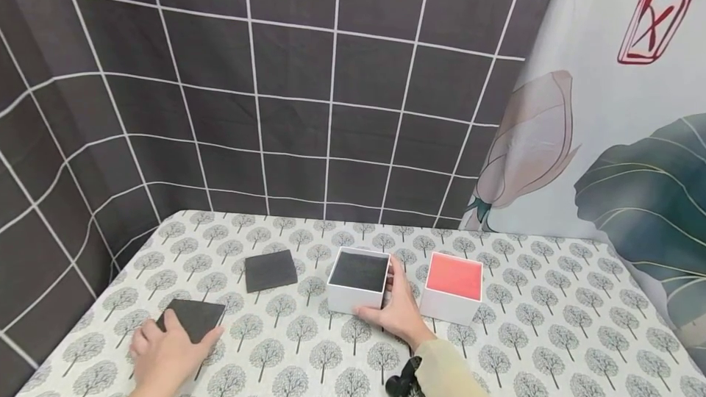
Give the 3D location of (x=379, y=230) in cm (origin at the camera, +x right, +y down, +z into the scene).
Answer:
(6.0, 7.9, 76.8)

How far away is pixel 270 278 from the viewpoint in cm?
65.3

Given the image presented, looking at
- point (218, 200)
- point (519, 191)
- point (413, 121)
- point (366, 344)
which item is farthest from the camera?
point (218, 200)

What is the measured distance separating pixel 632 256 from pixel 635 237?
0.046m

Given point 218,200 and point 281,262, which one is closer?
point 281,262

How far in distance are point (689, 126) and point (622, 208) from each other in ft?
0.725

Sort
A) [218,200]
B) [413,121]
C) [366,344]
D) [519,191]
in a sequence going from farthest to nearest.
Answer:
[218,200]
[519,191]
[413,121]
[366,344]

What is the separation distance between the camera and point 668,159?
60.1cm

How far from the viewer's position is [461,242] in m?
0.742

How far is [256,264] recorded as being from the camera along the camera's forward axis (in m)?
0.678

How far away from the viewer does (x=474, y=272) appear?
0.578m

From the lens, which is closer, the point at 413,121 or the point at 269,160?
the point at 413,121

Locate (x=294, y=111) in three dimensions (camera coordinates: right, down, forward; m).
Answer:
(-0.102, -0.171, 0.619)

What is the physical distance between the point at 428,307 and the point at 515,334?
15.5 cm

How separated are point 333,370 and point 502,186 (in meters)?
0.482

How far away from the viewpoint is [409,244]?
2.416 feet

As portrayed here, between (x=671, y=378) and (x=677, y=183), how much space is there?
37.7 cm

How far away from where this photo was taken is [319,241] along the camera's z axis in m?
0.735

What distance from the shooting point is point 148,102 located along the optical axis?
0.618 m

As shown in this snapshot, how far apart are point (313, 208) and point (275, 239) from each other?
4.28 inches

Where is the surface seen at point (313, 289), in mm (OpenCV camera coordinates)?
(-69, 183, 639)

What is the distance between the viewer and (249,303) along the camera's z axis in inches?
24.15

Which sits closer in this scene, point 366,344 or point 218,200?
point 366,344
